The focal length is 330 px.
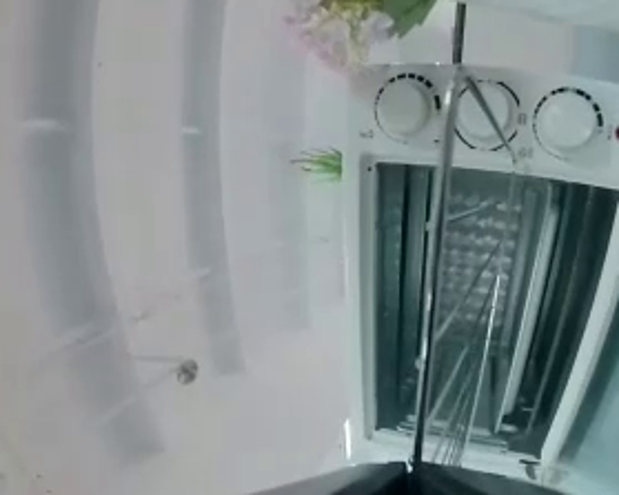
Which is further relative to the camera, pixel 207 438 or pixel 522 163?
pixel 207 438

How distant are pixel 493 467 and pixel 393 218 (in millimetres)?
315

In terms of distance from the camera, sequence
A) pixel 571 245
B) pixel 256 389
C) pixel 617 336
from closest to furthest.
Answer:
pixel 617 336 < pixel 571 245 < pixel 256 389

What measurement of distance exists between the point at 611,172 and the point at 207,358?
382.3 centimetres

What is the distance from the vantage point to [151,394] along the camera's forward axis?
295.2cm

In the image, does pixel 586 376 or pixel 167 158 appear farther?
pixel 167 158

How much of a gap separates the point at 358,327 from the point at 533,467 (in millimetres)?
267

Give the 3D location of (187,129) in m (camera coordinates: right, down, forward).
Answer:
(-1.154, -1.087, 3.209)

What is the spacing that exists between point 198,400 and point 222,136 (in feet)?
8.807

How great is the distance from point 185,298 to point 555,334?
3.402 m

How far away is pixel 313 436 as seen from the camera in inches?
124.05

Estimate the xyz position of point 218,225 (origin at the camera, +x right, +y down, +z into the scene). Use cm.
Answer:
(-94.4, -23.5, 364.2)

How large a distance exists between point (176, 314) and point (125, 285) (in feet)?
1.985

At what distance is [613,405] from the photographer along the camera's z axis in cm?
19.0

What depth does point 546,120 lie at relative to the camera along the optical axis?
0.658ft

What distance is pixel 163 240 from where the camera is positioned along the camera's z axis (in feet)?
10.230

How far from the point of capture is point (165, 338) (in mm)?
3133

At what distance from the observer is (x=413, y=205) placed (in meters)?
0.343

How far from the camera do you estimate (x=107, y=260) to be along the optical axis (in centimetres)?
266.2

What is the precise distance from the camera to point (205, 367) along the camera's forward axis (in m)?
3.525

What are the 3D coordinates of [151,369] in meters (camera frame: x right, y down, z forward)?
(-1.478, 1.043, 2.978)

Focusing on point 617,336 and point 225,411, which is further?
point 225,411

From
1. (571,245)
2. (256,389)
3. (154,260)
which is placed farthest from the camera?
(256,389)
